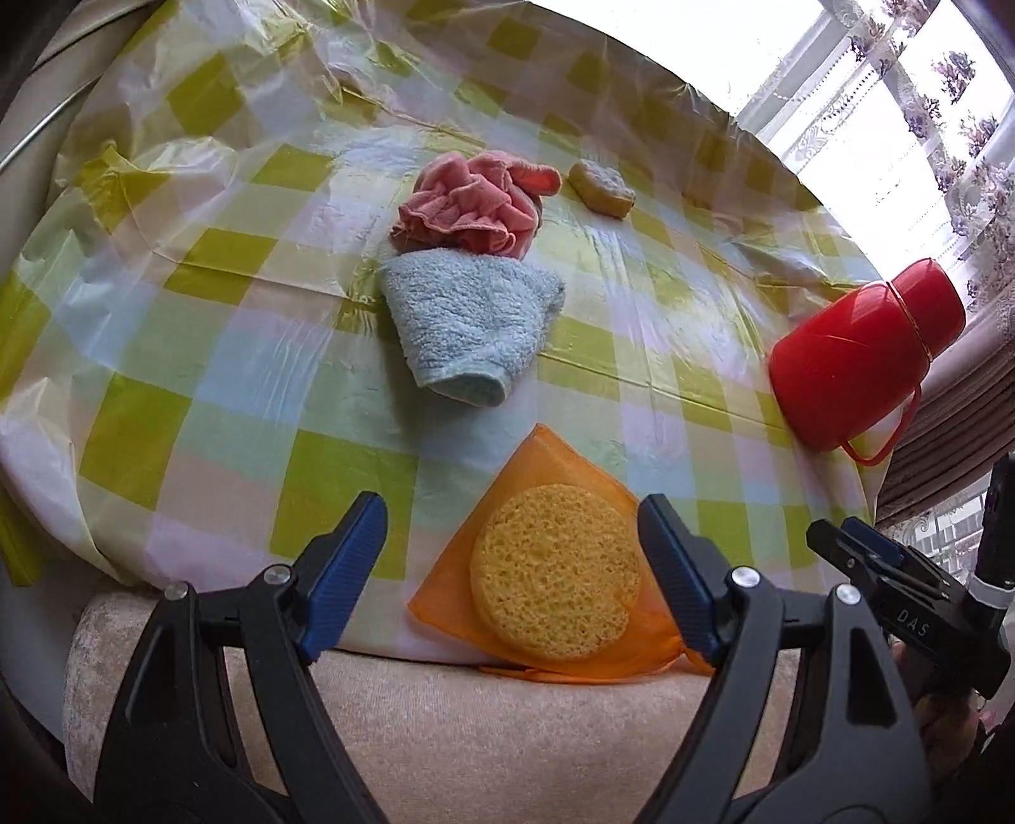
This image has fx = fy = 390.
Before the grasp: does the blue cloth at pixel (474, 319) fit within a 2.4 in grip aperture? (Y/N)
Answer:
N
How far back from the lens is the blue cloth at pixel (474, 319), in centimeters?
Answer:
Maybe 17.2 cm.
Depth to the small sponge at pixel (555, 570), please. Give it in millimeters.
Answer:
About 148 mm from the camera.
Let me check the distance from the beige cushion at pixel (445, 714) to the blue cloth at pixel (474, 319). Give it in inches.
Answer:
Close to 6.3 in.
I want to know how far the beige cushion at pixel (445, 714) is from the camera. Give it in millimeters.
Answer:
The camera is 102 mm from the beige cushion at pixel (445, 714).
